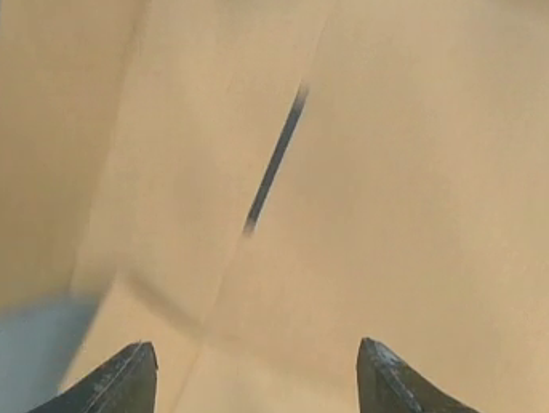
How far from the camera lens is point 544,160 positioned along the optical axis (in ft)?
0.787

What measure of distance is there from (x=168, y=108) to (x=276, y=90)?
0.139 feet

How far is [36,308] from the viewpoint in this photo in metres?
0.276

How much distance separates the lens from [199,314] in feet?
0.954

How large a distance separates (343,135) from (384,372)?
5.56 inches

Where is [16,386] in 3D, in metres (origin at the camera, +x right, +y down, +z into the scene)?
(-0.113, 0.079, 0.262)

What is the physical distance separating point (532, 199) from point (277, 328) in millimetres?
122

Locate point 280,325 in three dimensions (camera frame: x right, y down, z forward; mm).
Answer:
(3, 55, 287)

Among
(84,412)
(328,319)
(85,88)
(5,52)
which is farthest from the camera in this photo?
(328,319)

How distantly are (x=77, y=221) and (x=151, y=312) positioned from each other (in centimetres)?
5.2

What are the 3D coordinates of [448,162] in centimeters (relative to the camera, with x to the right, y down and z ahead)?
(6.7, -1.6, 24.6)

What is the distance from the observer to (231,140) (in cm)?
25.2

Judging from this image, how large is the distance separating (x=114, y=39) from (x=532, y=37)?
0.476 feet

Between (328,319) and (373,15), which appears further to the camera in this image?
(328,319)

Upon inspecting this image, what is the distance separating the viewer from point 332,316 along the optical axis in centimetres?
27.7

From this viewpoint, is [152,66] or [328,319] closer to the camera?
[152,66]

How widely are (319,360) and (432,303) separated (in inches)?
2.42

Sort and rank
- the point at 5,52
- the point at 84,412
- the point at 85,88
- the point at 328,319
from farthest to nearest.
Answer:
the point at 328,319 → the point at 85,88 → the point at 5,52 → the point at 84,412

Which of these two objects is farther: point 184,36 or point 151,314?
point 151,314

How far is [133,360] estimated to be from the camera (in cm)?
12.5

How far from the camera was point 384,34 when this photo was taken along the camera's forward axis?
0.755ft

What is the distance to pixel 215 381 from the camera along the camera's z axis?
0.282 m

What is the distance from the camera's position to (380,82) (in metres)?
0.237
